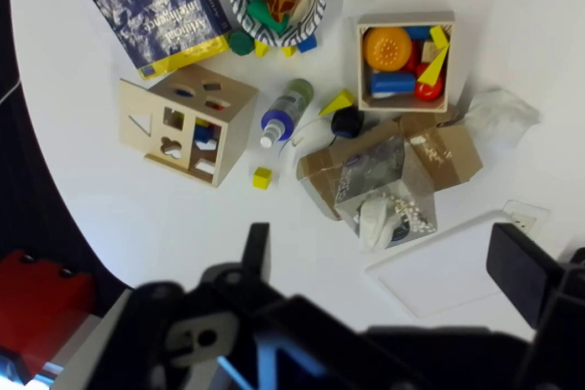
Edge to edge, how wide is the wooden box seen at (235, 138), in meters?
0.236 meters

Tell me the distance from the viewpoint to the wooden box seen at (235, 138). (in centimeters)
70.6 centimeters

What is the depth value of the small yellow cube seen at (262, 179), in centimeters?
83.6 centimeters

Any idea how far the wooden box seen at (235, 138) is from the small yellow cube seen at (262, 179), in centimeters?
15.1 centimeters

